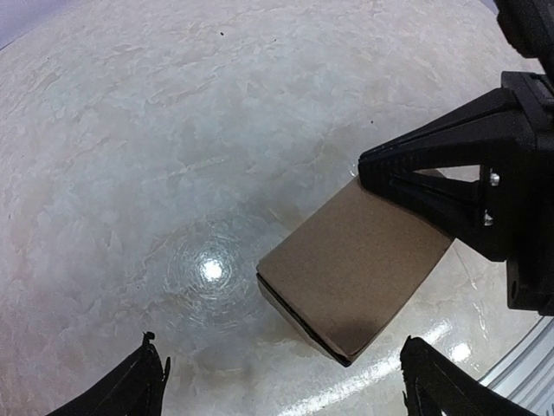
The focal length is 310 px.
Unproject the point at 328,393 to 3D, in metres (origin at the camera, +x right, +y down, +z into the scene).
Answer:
(0.039, 0.142, 0.204)

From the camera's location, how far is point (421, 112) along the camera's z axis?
299 mm

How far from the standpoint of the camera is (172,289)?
22.8 centimetres

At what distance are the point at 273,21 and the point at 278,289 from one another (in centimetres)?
34.6

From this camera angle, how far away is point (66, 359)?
0.200m

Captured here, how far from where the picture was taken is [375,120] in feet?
0.956

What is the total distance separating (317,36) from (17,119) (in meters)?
0.399

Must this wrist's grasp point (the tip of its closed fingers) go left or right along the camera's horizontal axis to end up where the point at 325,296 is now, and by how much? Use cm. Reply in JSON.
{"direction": "right", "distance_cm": 1.9}

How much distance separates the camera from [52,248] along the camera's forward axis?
233 mm

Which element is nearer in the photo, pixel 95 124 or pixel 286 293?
pixel 286 293

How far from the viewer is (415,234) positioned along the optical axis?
13.1cm

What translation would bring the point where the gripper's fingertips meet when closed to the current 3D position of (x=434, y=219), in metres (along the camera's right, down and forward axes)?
(0.070, -0.046, 0.033)

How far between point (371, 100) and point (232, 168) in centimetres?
16.3

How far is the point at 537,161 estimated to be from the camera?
7.7 centimetres

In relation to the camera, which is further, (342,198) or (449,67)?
(449,67)

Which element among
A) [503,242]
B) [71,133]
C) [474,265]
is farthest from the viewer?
[71,133]

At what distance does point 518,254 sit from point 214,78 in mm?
307

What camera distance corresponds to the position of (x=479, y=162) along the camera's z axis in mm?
94

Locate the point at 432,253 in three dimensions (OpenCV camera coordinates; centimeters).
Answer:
(7.0, 2.0, 12.6)

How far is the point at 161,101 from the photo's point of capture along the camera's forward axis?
290 mm

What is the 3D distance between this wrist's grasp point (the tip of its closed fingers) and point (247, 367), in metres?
0.137

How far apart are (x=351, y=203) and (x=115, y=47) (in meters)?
0.369

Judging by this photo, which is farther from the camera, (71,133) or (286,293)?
(71,133)

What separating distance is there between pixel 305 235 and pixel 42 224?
0.265 metres

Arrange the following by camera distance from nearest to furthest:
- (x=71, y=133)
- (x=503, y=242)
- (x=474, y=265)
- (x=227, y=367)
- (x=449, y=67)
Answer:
(x=503, y=242) < (x=227, y=367) < (x=474, y=265) < (x=71, y=133) < (x=449, y=67)

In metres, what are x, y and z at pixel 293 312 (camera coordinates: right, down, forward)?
(0.007, 0.045, 0.128)

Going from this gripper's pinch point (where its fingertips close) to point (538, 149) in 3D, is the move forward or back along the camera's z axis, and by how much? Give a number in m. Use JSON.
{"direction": "back", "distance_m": 0.020}
